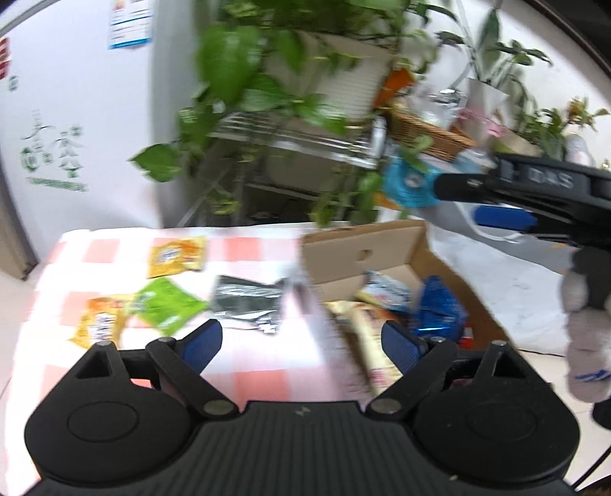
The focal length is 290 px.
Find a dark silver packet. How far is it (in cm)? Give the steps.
Position in the image: (248, 301)
Endpoints: (211, 299), (281, 307)
Size in pixels = sqrt((281 - 211)^2 + (307 - 299)^2) = 70 px
Real size: about 7.7 cm
Distance from the camera = focal length * real size / size in pixels = 290 * 7.7 / 70 = 31.9 cm
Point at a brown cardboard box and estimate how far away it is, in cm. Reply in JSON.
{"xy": [385, 244], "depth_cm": 36.9}
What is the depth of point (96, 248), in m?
0.351
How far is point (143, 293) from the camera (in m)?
0.300
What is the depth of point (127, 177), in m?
0.356
